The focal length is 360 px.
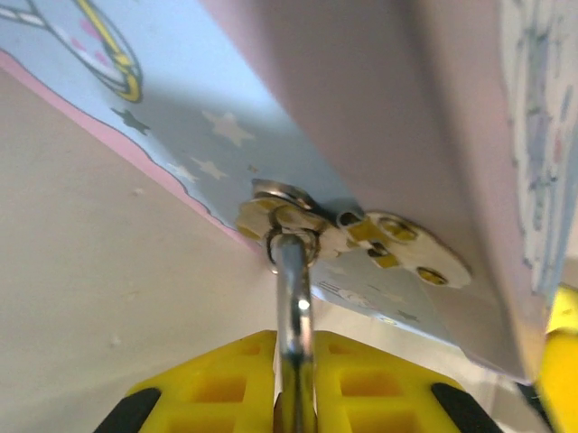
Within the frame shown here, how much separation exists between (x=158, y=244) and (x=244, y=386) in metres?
0.043

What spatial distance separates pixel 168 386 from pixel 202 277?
0.040m

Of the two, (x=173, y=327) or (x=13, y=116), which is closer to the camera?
(x=13, y=116)

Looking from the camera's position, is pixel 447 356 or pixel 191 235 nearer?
pixel 191 235

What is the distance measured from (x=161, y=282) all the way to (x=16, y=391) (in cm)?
3.5

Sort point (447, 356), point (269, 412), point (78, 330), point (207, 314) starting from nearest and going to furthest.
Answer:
point (269, 412) < point (78, 330) < point (207, 314) < point (447, 356)

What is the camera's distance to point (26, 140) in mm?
67

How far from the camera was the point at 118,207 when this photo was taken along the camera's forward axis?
8.2cm

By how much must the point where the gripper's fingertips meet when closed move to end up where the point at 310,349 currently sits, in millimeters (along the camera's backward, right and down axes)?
(27, 2, -10)

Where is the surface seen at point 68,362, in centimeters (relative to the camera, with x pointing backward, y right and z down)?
(-7.8, -4.9, 3.3)

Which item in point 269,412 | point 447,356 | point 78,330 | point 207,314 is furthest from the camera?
point 447,356

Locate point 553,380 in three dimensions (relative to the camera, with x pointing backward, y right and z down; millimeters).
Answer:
(-103, 77, 48)

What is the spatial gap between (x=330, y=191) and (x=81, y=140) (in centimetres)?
5.5

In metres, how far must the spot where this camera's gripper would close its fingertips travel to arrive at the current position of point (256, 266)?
0.033

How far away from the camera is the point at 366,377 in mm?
71

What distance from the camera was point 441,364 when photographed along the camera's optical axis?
0.975 feet

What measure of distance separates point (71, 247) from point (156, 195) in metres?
0.022

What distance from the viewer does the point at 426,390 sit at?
0.062 m

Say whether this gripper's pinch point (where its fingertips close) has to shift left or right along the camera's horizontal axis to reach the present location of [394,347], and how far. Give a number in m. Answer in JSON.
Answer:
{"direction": "right", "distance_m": 0.062}

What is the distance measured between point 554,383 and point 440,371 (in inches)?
8.59

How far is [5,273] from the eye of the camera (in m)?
0.068

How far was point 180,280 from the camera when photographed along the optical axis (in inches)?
3.82

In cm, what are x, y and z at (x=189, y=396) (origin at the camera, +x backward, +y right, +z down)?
(-6.3, -1.8, 3.2)

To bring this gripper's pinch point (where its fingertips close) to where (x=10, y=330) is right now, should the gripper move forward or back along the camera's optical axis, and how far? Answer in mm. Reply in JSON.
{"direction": "back", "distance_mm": 24}

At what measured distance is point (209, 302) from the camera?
0.105 meters

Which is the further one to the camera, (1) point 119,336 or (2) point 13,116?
(1) point 119,336

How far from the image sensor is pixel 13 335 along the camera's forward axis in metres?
0.070
